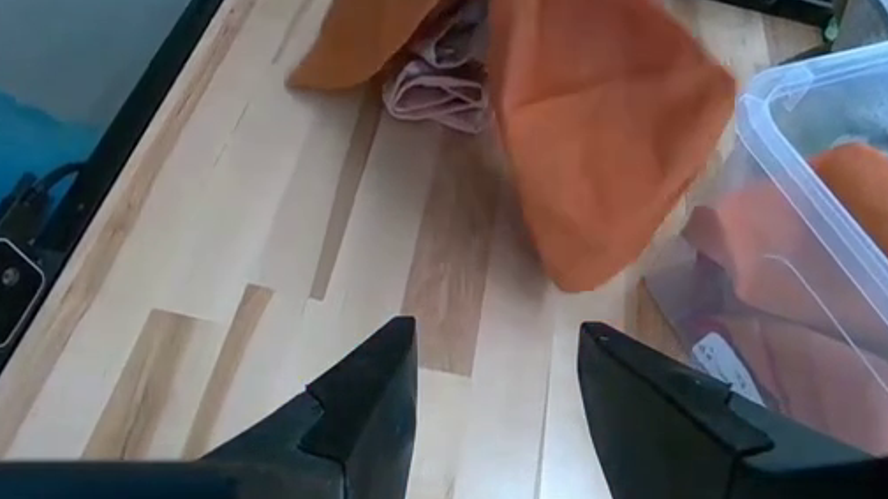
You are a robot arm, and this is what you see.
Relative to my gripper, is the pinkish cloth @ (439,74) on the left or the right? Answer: The pinkish cloth @ (439,74) is positioned to the gripper's left.
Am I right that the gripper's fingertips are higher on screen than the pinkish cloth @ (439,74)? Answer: No.
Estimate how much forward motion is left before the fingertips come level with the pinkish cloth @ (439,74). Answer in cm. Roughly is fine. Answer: The approach-axis offset between the TCP and the pinkish cloth @ (439,74) is 30 cm.
